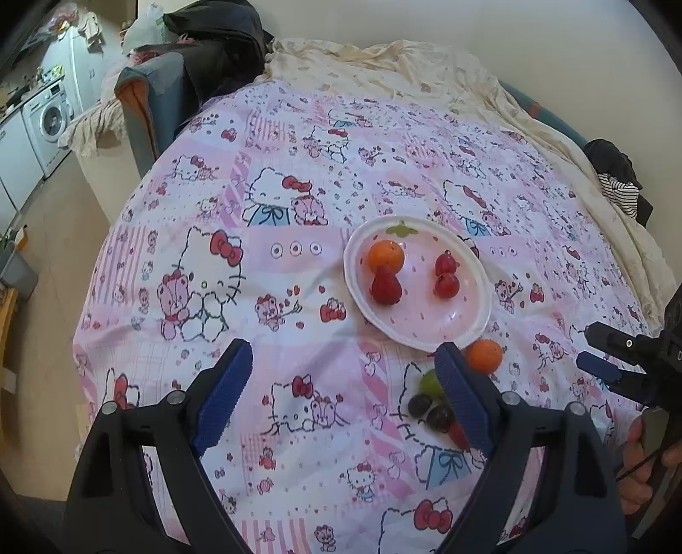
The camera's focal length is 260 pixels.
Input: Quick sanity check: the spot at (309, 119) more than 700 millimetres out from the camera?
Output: no
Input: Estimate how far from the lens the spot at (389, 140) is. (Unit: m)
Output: The spot at (389, 140) lies at roughly 0.511 metres from the camera.
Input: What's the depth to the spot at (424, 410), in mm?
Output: The z-distance from the camera to the spot at (424, 410) is 217 millimetres.
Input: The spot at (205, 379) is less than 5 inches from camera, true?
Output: yes
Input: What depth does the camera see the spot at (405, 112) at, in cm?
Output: In this image, the depth of the spot at (405, 112) is roughly 67.7 centimetres.
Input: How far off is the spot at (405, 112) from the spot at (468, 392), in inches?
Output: The Euclidean distance from the spot at (468, 392) to the spot at (405, 112) measures 32.2 inches.
